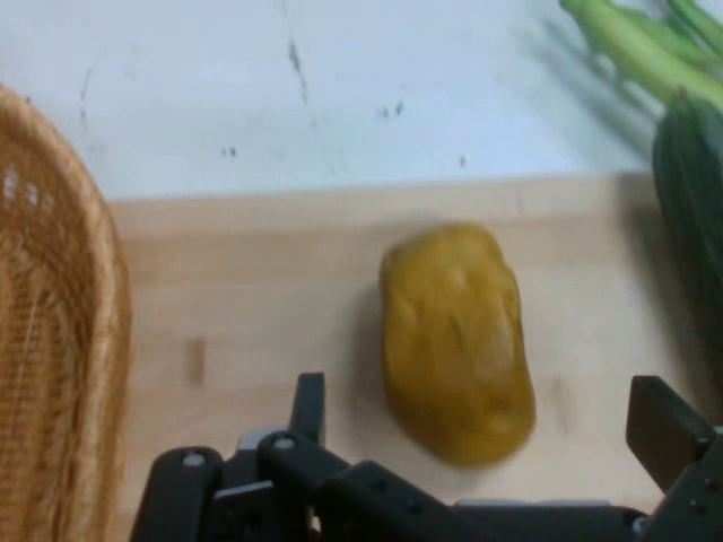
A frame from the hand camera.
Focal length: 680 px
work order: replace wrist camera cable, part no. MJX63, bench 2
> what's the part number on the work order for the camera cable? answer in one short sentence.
the part number is MJX63.
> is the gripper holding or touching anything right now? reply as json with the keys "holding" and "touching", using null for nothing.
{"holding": null, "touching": null}
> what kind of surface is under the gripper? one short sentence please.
it's a light wooden surface, like a board or tabletop.
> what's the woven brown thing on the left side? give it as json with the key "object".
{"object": "wicker basket"}
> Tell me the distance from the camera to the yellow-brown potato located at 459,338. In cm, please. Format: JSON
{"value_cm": 23.7}
